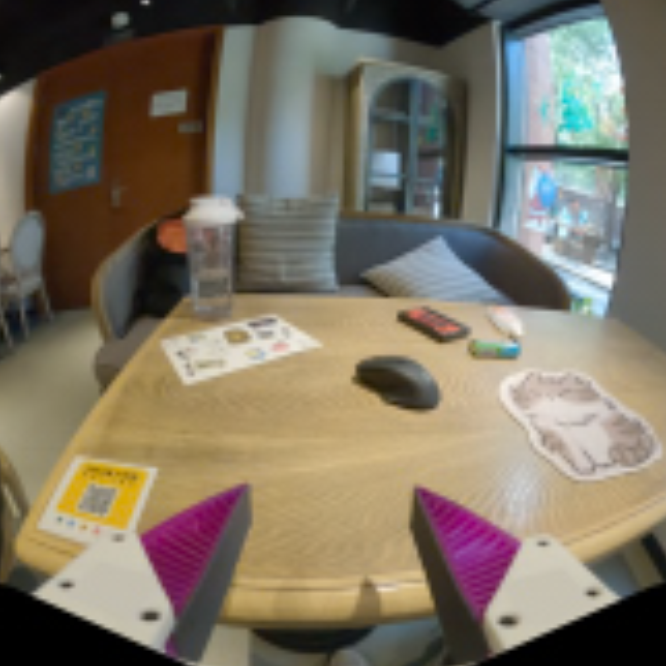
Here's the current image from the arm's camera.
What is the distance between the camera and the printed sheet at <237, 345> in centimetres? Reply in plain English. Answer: The printed sheet at <237, 345> sits about 55.4 centimeters away.
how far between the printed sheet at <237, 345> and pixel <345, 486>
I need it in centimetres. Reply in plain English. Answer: That's roughly 32.0 centimeters.
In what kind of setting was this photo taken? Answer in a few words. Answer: An indoor seating area, like a café
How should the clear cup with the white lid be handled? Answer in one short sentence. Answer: Grip it gently around the body and keep it upright so it doesn't tip or spill.
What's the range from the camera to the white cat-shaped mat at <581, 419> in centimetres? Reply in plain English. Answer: Roughly 39.7 centimeters from the viewpoint.
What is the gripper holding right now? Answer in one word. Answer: Nothing
